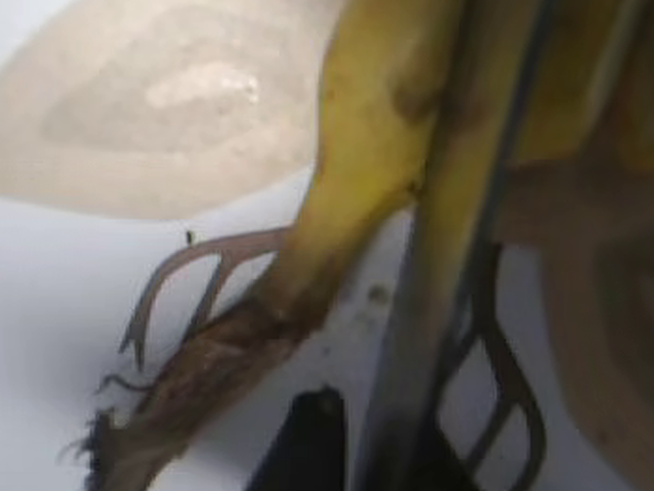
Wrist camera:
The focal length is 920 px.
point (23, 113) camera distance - 5.3 in
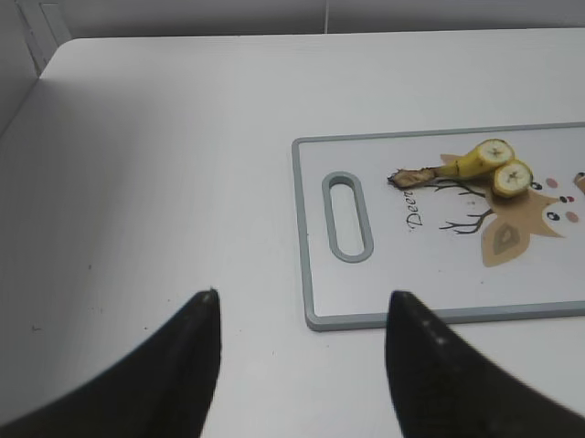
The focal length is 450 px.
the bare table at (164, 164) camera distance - 19.3 in
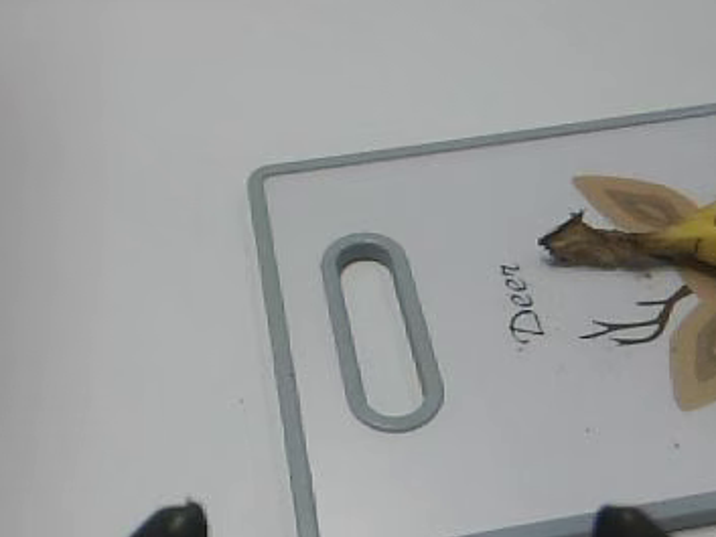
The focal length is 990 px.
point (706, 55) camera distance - 22.1 in
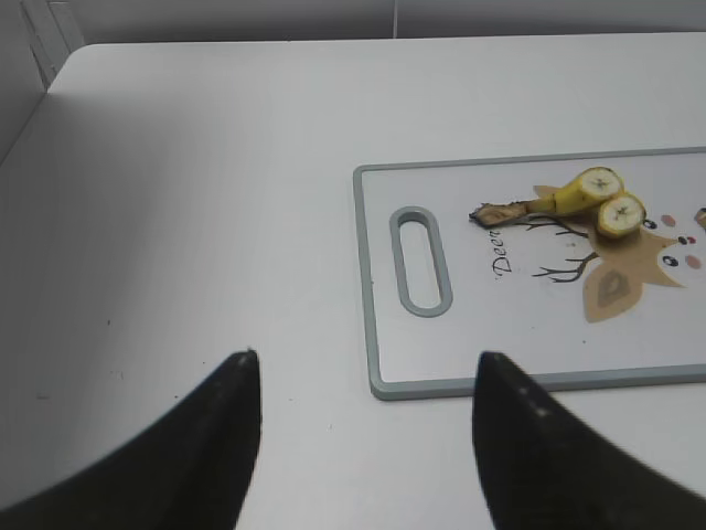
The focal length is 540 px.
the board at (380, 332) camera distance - 15.3 in
